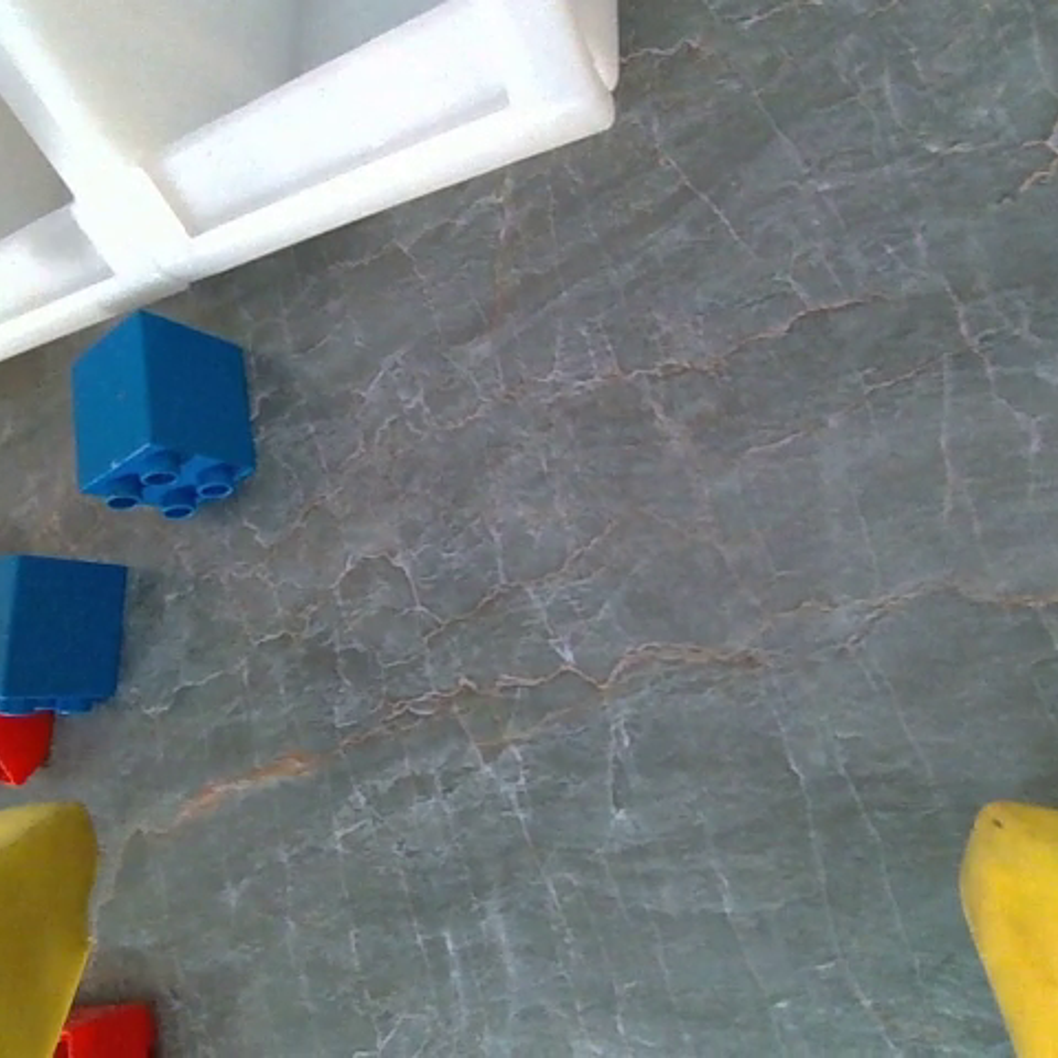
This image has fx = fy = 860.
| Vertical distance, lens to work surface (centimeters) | 14.6 |
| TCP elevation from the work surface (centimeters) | 6.4 |
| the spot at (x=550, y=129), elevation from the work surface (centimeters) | 3.0 |
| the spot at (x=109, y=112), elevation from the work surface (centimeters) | 5.5 |
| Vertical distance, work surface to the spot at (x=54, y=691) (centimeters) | 1.9 |
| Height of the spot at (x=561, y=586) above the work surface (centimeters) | 0.0 |
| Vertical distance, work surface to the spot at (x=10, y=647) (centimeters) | 3.2 |
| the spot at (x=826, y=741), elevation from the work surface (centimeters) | 0.0 |
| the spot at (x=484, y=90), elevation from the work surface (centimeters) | 3.6 |
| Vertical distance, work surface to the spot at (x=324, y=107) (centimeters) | 4.2 |
